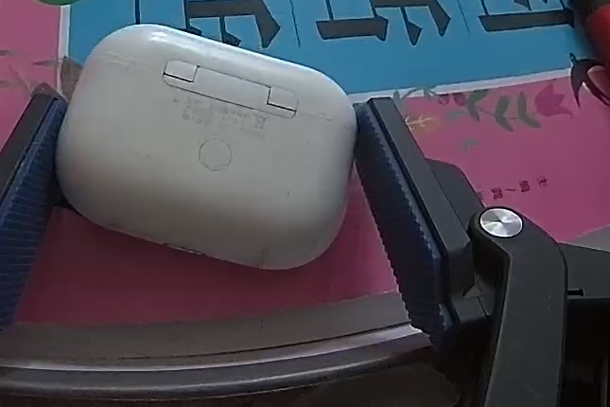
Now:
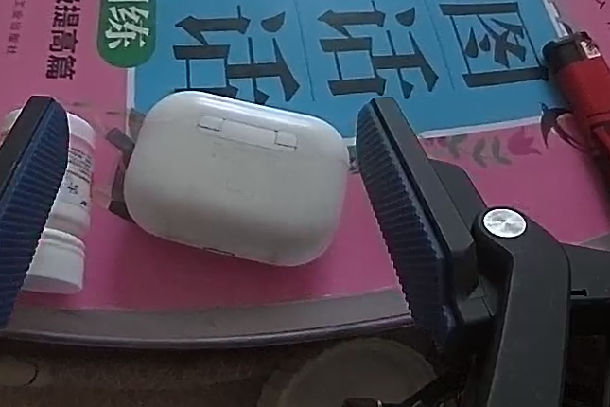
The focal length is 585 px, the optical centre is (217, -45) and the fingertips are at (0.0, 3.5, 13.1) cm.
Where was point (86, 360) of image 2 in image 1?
[7, 392]
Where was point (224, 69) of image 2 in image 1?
[184, 6]
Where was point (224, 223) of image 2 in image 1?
[194, 211]
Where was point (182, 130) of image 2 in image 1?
[142, 81]
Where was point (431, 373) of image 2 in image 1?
[454, 396]
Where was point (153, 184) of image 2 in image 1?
[101, 156]
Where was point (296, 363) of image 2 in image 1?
[287, 396]
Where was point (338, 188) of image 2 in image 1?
[343, 165]
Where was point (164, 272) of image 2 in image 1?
[111, 275]
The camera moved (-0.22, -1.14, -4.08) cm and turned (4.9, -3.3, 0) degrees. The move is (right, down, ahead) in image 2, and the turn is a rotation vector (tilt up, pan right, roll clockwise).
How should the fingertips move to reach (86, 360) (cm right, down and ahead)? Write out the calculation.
Match in image 1: (7, 392)
Lens distortion: too large to triangulate
Estimated depth ≈ 11.9 cm
Right of the camera ≈ -3.3 cm
Down from the camera ≈ 10.2 cm
From the fingertips = (right, down, depth) - fingertips = (-3.3, 10.2, 11.9) - (0.0, 3.5, 13.1) = (-3.3, 6.7, -1.2) cm
Between the fingers? no
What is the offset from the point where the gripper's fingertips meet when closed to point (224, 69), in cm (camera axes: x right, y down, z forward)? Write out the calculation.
Match in image 1: (184, 6)
Lens distortion: too large to triangulate
Estimated depth ≈ 19.0 cm
Right of the camera = (x - centre x) × depth / focal length = (224 - 217) × 19.0 / 585 = 0.2 cm
Down from the camera = (y - centre y) × depth / focal length = (69 - (-45)) × 19.0 / 585 = 3.7 cm
From the fingertips = (right, down, depth) - fingertips = (0.2, 3.7, 19.0) - (0.0, 3.5, 13.1) = (0.2, 0.2, 5.9) cm
Between the fingers? no
